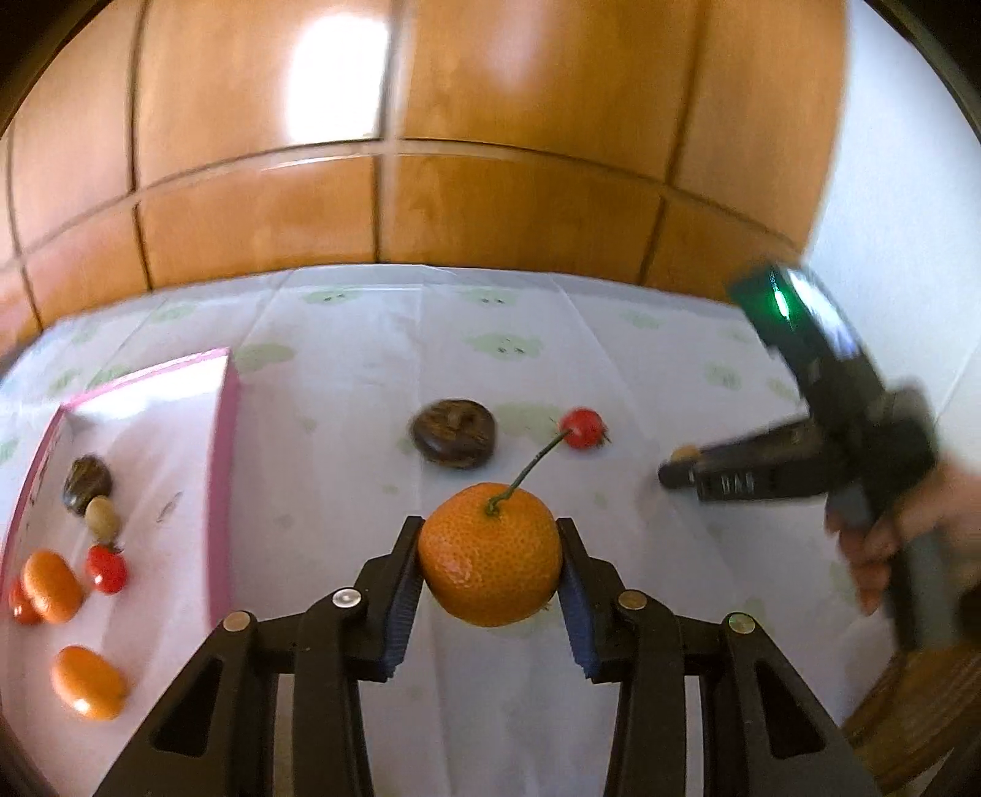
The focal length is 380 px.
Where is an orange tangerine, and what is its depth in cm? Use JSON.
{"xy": [490, 552], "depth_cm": 8.7}
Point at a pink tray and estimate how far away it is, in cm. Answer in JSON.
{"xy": [221, 484], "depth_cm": 16.0}
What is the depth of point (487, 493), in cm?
10.0
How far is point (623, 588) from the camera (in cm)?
7.9
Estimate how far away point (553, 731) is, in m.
0.12
